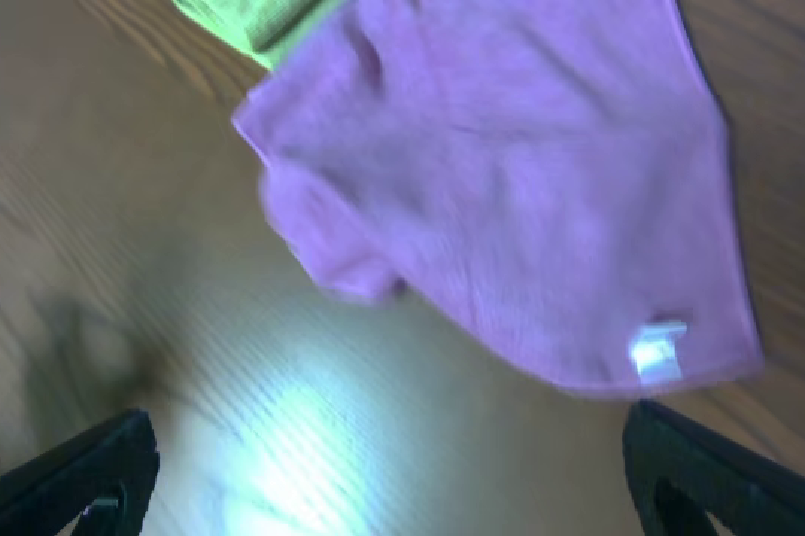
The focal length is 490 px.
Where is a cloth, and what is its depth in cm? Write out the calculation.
Location: (488, 134)
Opposite edges: (263, 198), (731, 198)
Size in pixels = 731 - 263 = 468 px
Physical size ≈ 28.4 cm
Depth = focal length * physical size / size in pixels = 490 * 28.4 / 468 = 29.7 cm
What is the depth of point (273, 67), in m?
0.342
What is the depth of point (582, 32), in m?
0.295
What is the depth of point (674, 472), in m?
0.074
